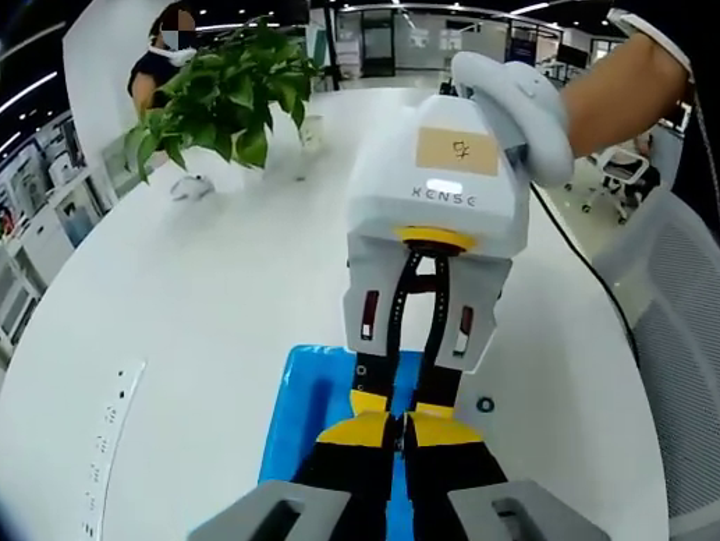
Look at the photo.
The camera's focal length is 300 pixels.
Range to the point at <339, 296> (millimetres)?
329

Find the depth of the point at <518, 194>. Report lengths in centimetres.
8.2

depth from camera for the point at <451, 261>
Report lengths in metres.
0.140

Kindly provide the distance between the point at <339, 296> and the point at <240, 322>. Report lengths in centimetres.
11.9

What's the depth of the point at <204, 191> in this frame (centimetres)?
58.5

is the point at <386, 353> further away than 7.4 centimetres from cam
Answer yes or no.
yes

